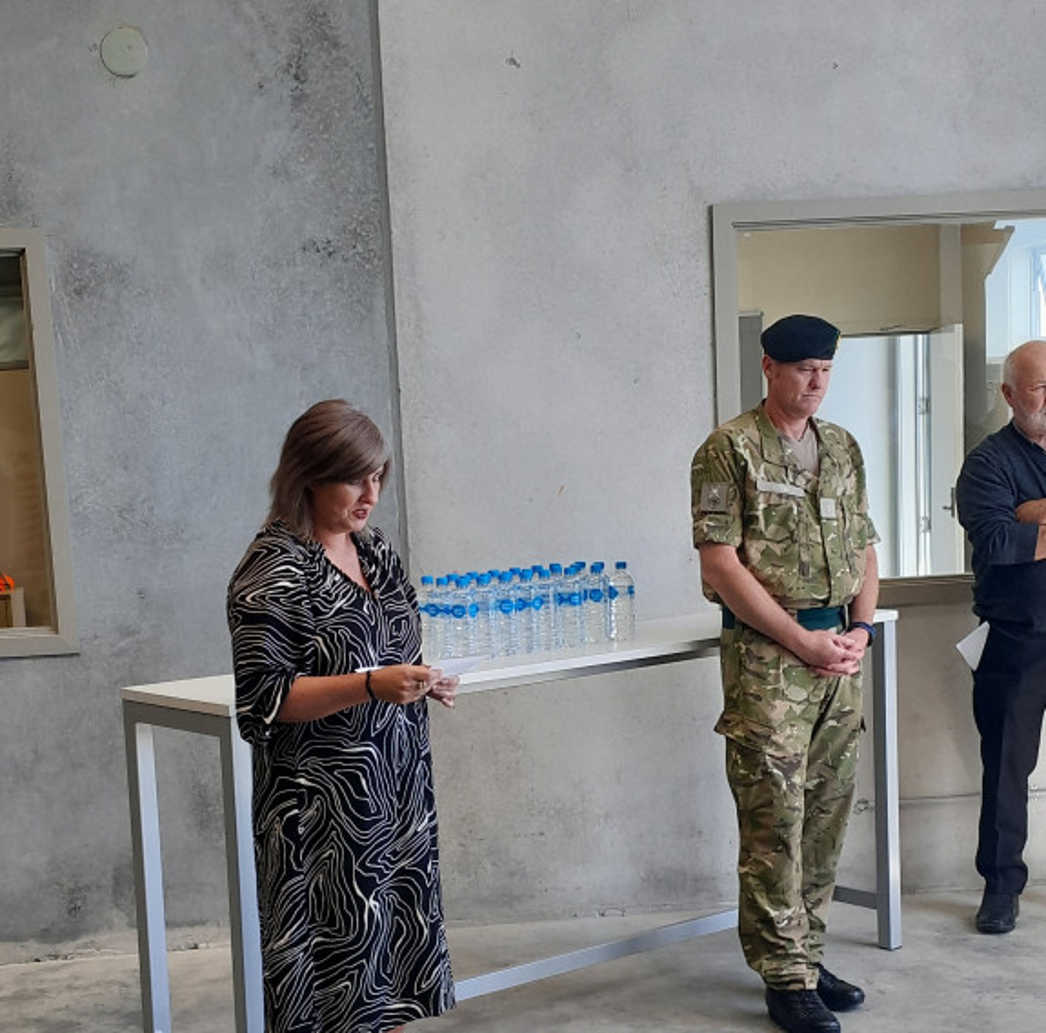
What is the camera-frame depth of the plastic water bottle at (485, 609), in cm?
358.2
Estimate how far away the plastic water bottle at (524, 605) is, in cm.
365.2
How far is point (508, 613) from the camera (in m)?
3.613
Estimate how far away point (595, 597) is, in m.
3.785
